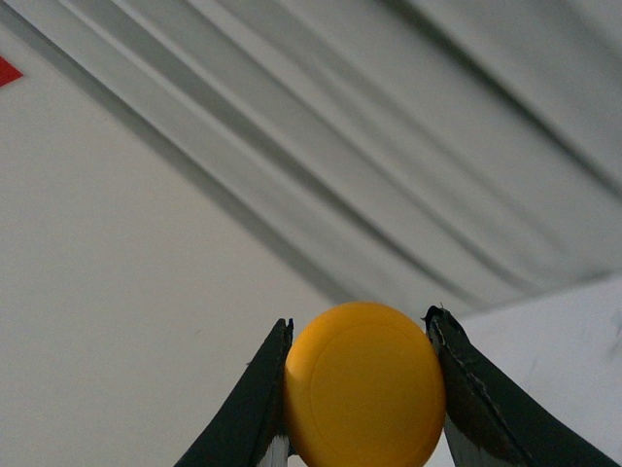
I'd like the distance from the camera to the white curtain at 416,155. about 54.6 cm
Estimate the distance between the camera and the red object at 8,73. about 85.1 cm
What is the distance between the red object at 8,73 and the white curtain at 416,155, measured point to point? about 91.0 cm
